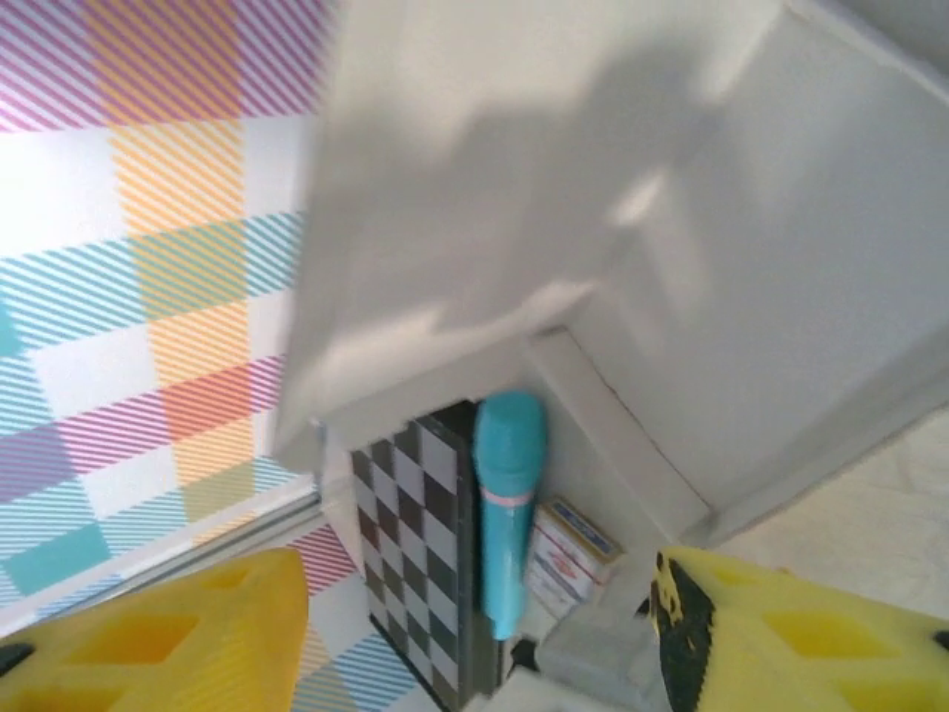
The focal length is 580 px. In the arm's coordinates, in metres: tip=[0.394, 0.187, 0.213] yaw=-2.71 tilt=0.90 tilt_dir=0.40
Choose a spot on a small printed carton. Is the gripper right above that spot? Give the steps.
Small printed carton: at (576, 546)
Where the gripper would land: (918, 302)
Error right in the picture: about -0.129 m
Error up in the picture: about -0.193 m
Picture right, in the arm's axes = (cos(yaw), sin(yaw)) = (cos(-2.71), sin(-2.71)) = (-0.908, -0.418)
Picture up, in the arm's axes = (-sin(yaw), cos(yaw)) = (0.418, -0.908)
Move = error right * picture right + error up * picture up = -0.129 * (-0.908, -0.418) + (-0.193) * (0.418, -0.908) = (0.036, 0.229) m
Target = tip + move = (0.394, 0.187) + (0.036, 0.229) = (0.430, 0.416) m
Distance to move = sqrt(0.036^2 + 0.229^2) = 0.232 m
Lined up (within 0.02 m)? 0.232 >= 0.02, so no
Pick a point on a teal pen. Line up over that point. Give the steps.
Teal pen: at (507, 490)
Where the gripper would land: (918, 302)
Error right in the picture: about -0.173 m
Error up in the picture: about -0.166 m
Picture right, in the arm's axes = (cos(yaw), sin(yaw)) = (cos(-2.71), sin(-2.71)) = (-0.908, -0.418)
Picture up, in the arm's axes = (-sin(yaw), cos(yaw)) = (0.418, -0.908)
Move = error right * picture right + error up * picture up = -0.173 * (-0.908, -0.418) + (-0.166) * (0.418, -0.908) = (0.088, 0.223) m
Target = tip + move = (0.394, 0.187) + (0.088, 0.223) = (0.482, 0.410) m
Distance to move = sqrt(0.088^2 + 0.223^2) = 0.240 m
Lined up before moving (within 0.02 m)? 0.240 >= 0.02, so no
